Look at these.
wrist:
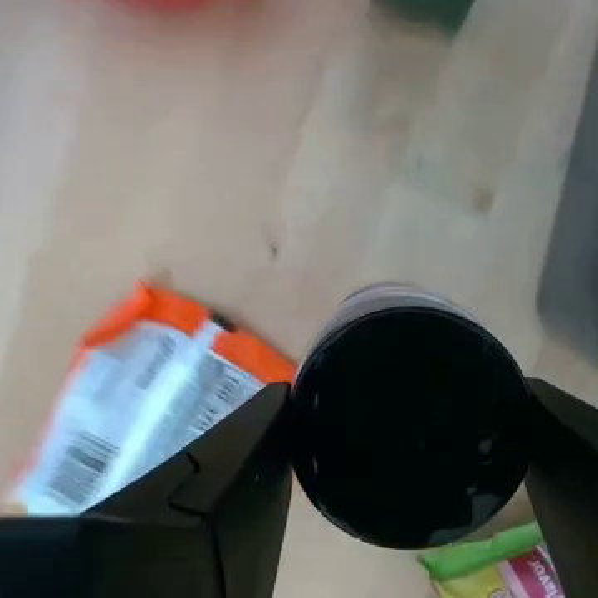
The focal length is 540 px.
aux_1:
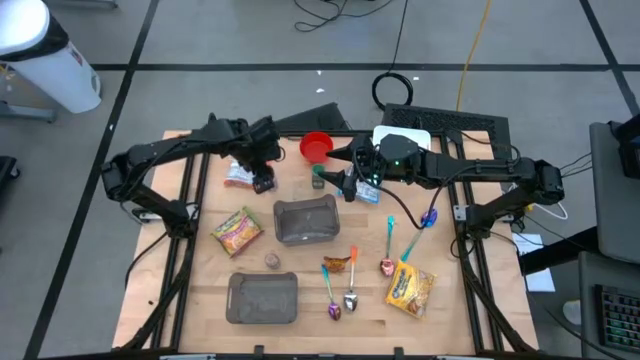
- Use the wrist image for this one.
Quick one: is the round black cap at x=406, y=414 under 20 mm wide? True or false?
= false
